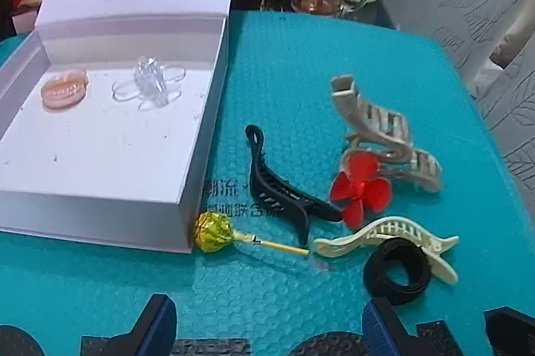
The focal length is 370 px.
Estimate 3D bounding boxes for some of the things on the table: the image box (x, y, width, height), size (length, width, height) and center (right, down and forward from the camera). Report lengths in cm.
yellow lollipop: [194, 212, 115, 44], [7.3, 2.1, 2.3], [-1.1, 4.0, 24.1] cm
black hair clip: [245, 124, 97, 123], [10.7, 3.9, 1.9], [0.6, 0.1, 27.5] cm
red propeller: [329, 151, 63, 78], [4.6, 3.2, 3.3], [6.7, 0.8, 26.6] cm

